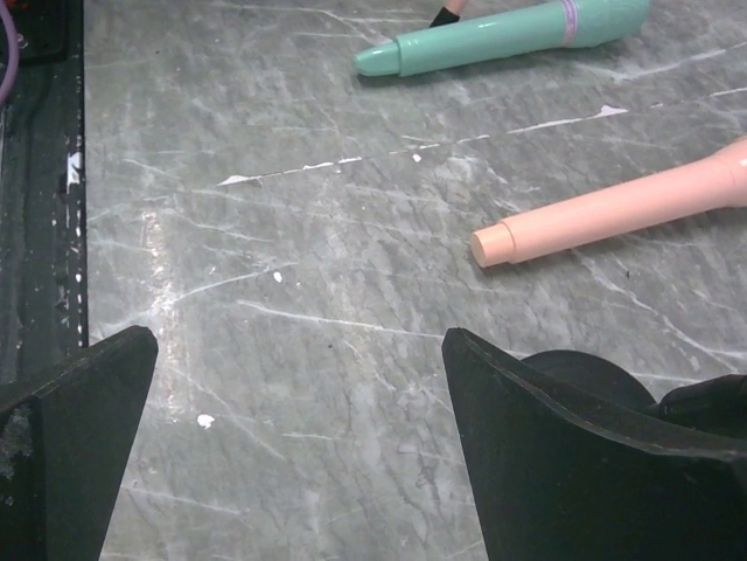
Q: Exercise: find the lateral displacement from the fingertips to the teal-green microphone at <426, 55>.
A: Right 94 mm
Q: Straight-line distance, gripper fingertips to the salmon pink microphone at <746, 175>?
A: 353 mm
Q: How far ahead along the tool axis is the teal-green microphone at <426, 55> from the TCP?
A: 310 mm
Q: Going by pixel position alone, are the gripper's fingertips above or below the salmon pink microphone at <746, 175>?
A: Below
